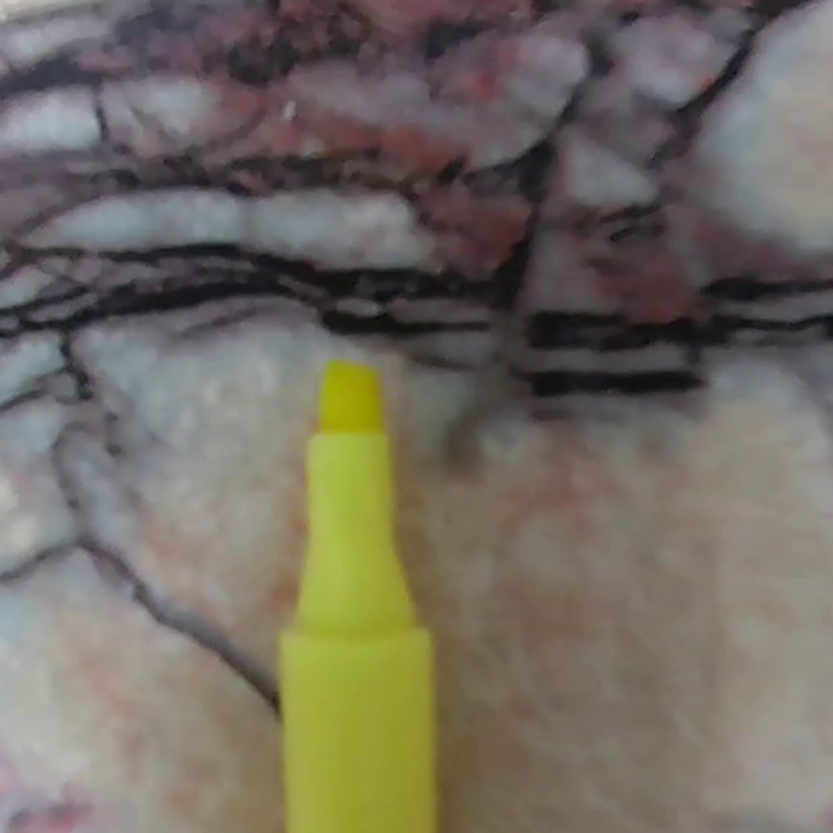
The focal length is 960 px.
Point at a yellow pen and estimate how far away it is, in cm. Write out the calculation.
Position in the image: (355, 644)
Edge pixels: (286, 801), (435, 796)
Size in pixels = sqrt((435 - 286)^2 + (801 - 796)^2) = 149 px
True size ≈ 1.5 cm
Depth = focal length * true size / size in pixels = 960 * 1.5 / 149 = 9.7 cm
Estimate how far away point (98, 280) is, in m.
0.099
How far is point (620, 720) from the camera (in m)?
0.102
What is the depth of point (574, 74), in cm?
9.9
